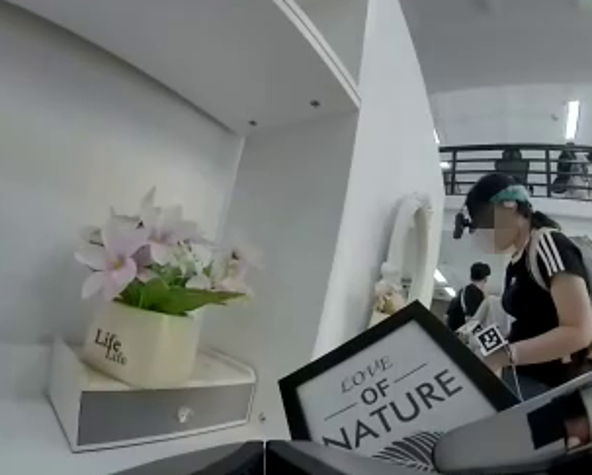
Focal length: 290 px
Input: Is the spot at pixel (380, 438) or the spot at pixel (200, 423) the nearer one? Reply in plain English.
Output: Weighing the spot at pixel (380, 438) against the spot at pixel (200, 423) for camera distance, the nearer is the spot at pixel (380, 438).
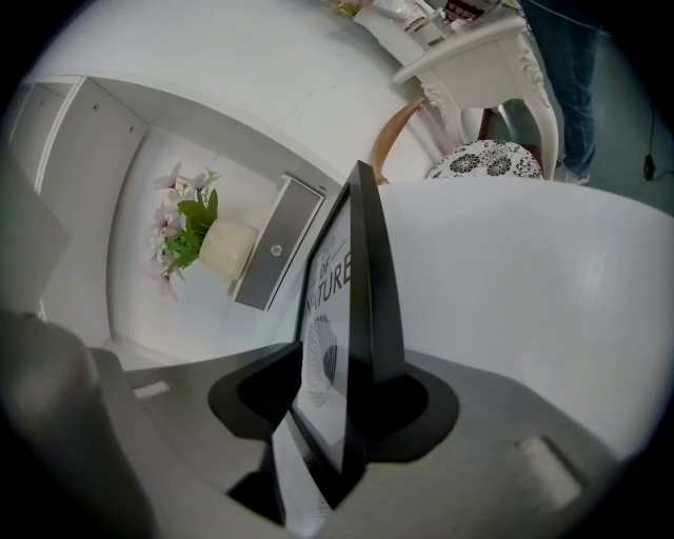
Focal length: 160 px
Input: Is the spot at pixel (216, 220) or the spot at pixel (252, 201) the nearer one? Reply in plain English.
Output: Weighing the spot at pixel (216, 220) against the spot at pixel (252, 201) for camera distance, the nearer is the spot at pixel (216, 220).
